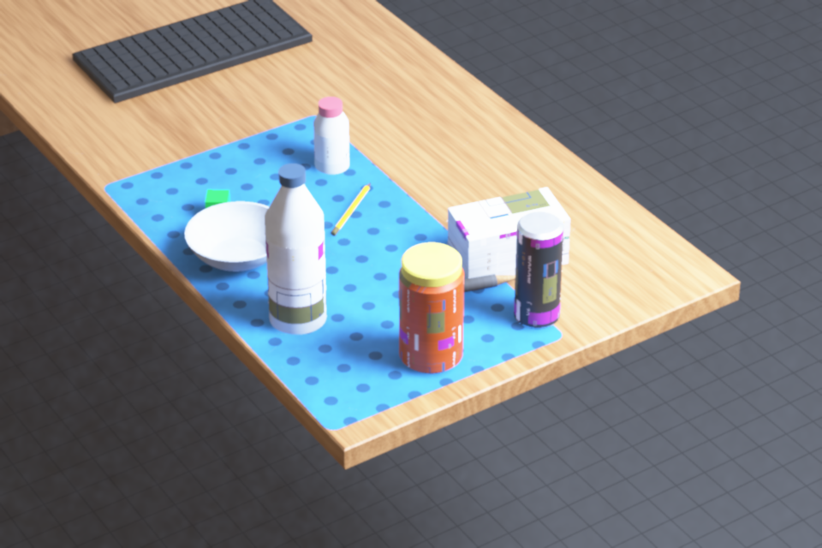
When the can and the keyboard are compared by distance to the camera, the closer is the can.
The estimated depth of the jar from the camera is 8 feet.
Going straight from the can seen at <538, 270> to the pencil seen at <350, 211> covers 1 foot.
